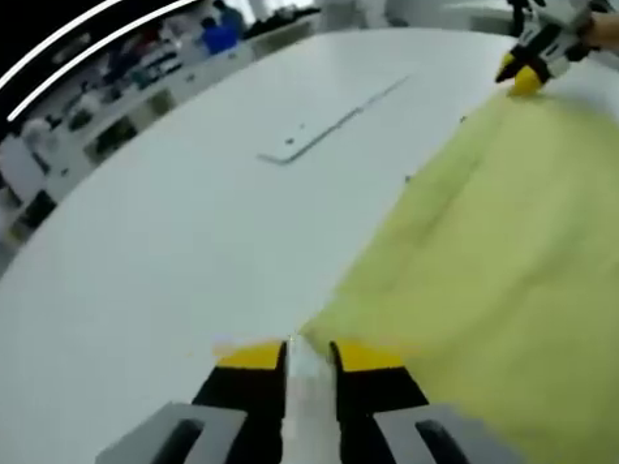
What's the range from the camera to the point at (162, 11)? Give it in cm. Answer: 364.9cm
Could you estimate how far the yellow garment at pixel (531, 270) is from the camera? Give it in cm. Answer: 11.7cm
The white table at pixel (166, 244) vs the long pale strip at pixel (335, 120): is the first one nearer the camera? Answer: yes
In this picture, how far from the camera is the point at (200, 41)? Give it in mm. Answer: 1944mm
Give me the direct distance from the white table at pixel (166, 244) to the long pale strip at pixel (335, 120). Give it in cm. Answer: 23.0cm
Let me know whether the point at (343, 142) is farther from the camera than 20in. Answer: no
